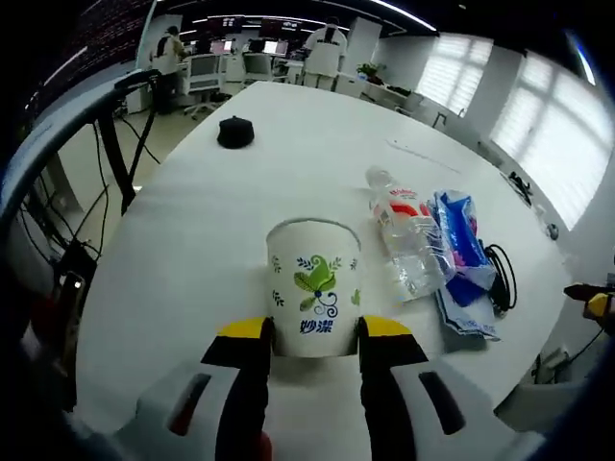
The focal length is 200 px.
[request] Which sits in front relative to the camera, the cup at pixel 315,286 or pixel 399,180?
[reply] Looks like the cup at pixel 315,286.
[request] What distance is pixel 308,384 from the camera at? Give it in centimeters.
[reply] About 11.5 cm from the camera.
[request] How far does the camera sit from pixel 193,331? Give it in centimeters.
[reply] Approximately 12.0 cm.
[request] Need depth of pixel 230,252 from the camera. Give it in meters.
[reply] The depth is 0.174 m.
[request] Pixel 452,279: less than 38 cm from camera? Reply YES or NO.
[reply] YES
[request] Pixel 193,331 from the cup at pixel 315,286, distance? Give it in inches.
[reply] Somewhere around 4.2 in.
